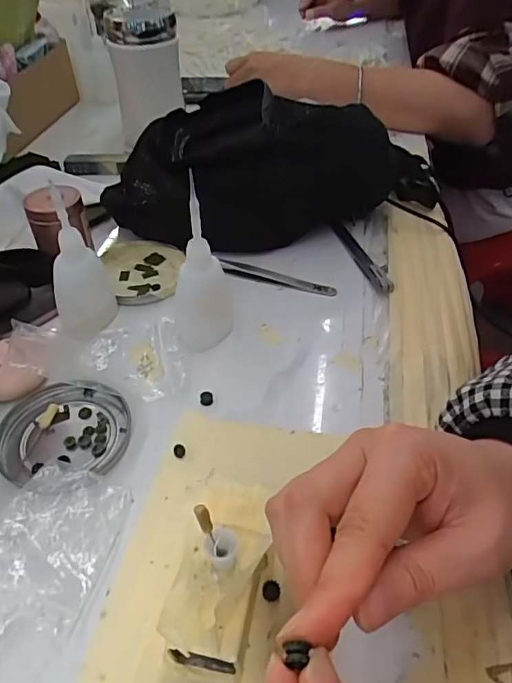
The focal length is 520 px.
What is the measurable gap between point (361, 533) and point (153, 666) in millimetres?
129

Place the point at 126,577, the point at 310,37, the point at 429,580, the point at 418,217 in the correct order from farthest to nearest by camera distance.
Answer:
the point at 310,37 → the point at 418,217 → the point at 126,577 → the point at 429,580

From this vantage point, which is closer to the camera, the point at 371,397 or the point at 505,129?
the point at 371,397

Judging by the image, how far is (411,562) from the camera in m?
0.183

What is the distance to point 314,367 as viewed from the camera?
37.0 centimetres

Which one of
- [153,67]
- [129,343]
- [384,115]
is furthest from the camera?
[384,115]

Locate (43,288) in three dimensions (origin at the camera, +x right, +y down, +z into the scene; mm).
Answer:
(-173, -43, 422)

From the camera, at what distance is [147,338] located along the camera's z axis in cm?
38.7

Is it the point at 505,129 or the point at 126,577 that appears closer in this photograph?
the point at 126,577

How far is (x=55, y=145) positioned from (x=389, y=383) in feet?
1.852

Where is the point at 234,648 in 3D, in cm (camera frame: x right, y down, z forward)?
(-0.9, 12.5, 21.2)

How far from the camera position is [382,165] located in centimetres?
48.4

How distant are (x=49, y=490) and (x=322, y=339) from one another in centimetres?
21.2

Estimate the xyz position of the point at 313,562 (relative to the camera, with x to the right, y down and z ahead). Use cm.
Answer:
(2.0, 7.6, 17.9)

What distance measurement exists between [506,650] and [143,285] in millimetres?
344

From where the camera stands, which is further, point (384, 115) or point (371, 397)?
point (384, 115)

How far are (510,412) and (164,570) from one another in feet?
0.641

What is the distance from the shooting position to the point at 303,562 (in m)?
0.179

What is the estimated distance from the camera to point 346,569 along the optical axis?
6.68 inches

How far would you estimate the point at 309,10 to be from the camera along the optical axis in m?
0.996

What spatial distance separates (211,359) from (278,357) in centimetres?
4.8

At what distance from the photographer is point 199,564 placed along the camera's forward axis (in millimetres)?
236

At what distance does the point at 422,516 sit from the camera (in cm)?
20.1
